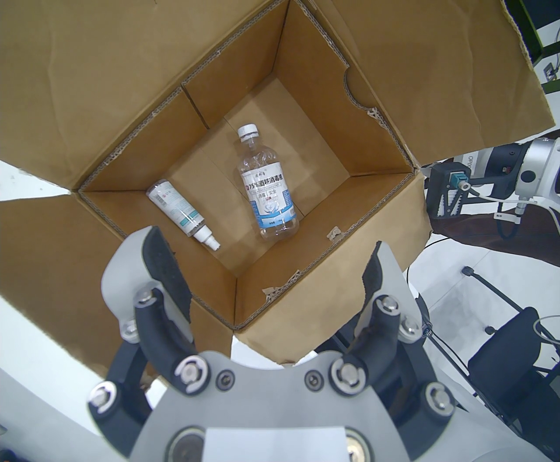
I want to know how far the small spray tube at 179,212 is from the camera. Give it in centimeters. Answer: roughly 32.6 centimeters
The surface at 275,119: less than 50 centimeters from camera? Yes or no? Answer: yes
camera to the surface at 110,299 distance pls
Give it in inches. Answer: roughly 3.2 inches
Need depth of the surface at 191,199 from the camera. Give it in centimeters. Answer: roughly 35.6 centimeters
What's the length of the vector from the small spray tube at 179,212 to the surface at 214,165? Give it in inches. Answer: roughly 3.9 inches
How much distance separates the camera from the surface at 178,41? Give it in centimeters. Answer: roughly 16.9 centimeters
